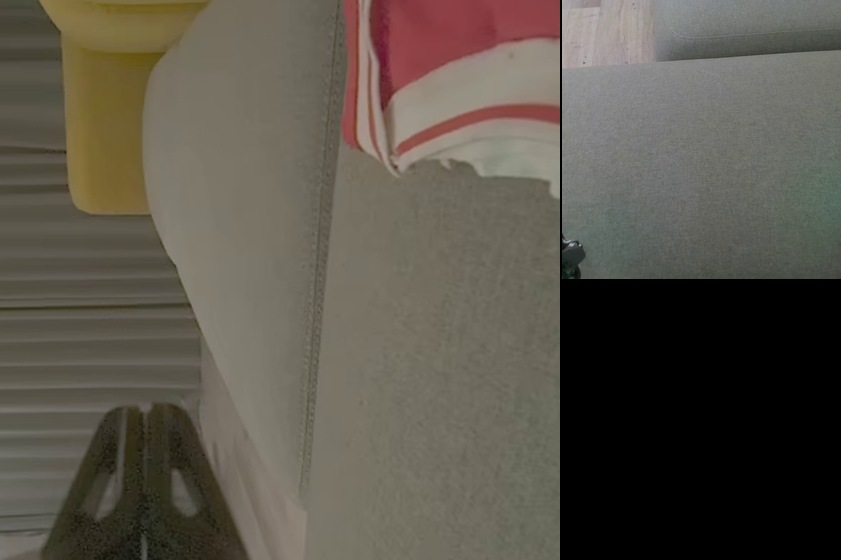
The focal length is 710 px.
* **camera-to-point 267,216 distance (m):** 0.67
* **depth reading for point 45,84 (m):** 3.44
* **point 367,413 depth (m):** 0.33
* **farther from camera (point 122,143 vs point 19,273):** point 19,273
* **straight-line distance point 367,413 to point 45,84 (m):** 3.47
